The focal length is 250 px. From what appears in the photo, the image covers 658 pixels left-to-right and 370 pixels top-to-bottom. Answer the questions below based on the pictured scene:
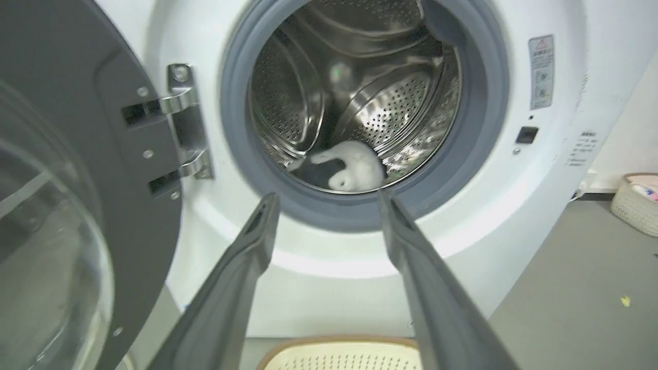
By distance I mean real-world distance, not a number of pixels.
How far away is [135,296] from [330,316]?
1.077 ft

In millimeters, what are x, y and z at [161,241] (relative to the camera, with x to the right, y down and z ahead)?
(-181, 70, 273)

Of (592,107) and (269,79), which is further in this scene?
(269,79)

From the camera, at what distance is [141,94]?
0.217 metres

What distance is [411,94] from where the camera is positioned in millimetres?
652

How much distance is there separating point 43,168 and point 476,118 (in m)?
0.417

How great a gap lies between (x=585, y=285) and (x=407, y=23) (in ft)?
2.830

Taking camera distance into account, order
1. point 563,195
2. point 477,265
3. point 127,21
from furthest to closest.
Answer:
point 477,265 → point 563,195 → point 127,21

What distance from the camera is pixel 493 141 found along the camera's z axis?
12.22 inches

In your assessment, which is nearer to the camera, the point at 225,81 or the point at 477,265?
the point at 225,81

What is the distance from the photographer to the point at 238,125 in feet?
0.975

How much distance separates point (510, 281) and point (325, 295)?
0.327m

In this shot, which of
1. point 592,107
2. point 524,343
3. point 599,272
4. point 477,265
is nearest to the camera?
point 592,107

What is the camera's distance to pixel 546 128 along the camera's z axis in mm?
300

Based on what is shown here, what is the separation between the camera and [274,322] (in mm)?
480

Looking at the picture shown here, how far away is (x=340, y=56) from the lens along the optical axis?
23.81 inches

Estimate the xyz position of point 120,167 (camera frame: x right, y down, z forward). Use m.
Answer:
(-0.181, -0.010, 0.217)

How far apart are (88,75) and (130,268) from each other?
183mm

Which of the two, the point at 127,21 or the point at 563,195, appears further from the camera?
the point at 563,195

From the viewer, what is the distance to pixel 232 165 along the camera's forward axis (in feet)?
1.072

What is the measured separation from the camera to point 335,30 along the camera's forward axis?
1.890 ft

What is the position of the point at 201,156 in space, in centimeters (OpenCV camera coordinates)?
(-15.3, -2.7, 30.7)

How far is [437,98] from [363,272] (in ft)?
1.598
